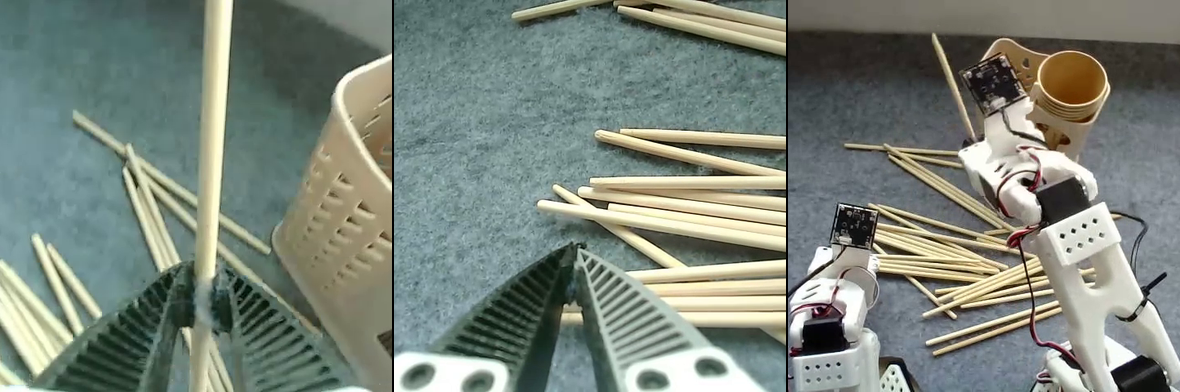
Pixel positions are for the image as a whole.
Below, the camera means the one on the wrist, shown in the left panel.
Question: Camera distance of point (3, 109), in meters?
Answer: 0.354 m

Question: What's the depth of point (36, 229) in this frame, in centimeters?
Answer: 31.0 cm

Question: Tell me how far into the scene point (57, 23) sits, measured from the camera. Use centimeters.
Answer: 39.6 cm

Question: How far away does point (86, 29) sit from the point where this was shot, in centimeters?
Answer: 39.4 cm

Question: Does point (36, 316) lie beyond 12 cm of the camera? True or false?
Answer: true

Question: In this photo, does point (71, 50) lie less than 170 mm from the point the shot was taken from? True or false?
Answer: false

